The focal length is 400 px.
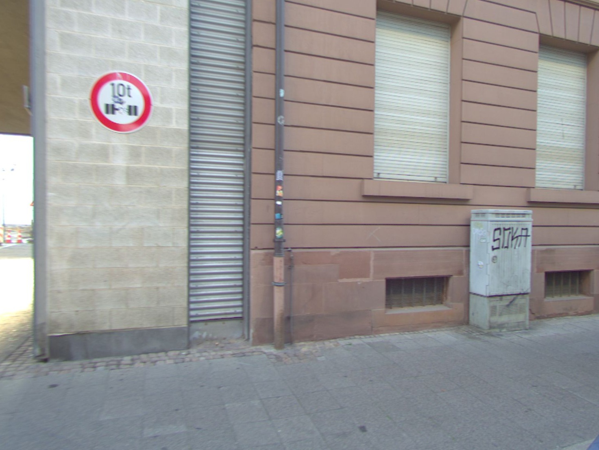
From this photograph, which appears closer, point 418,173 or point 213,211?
point 213,211

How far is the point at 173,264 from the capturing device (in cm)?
422

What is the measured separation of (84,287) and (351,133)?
131 inches

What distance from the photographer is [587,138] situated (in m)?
6.55

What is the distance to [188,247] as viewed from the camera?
427 cm

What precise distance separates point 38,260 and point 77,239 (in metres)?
0.39

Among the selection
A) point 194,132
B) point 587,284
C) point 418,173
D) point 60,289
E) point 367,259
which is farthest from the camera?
point 587,284

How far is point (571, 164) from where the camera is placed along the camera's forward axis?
6470 mm

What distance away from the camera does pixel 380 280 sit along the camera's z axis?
4.98 metres

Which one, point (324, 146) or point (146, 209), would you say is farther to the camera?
point (324, 146)

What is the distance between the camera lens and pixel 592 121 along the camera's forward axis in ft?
21.3

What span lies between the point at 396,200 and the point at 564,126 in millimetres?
3401

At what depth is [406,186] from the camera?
507 cm

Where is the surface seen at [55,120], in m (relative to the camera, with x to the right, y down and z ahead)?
(-2.33, -0.95, 3.83)

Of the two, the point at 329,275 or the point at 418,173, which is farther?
the point at 418,173

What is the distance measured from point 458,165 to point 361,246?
183 cm

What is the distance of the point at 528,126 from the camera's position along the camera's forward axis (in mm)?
5781

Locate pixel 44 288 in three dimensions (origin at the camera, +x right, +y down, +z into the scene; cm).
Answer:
(-246, 59, 386)

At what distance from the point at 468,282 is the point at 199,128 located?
3.95 meters

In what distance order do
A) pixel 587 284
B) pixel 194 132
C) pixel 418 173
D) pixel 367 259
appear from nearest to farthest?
pixel 194 132 → pixel 367 259 → pixel 418 173 → pixel 587 284

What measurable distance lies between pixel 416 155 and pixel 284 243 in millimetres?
2305

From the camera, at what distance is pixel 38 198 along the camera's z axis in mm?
3824

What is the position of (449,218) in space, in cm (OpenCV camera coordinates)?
(199, -9, 536)
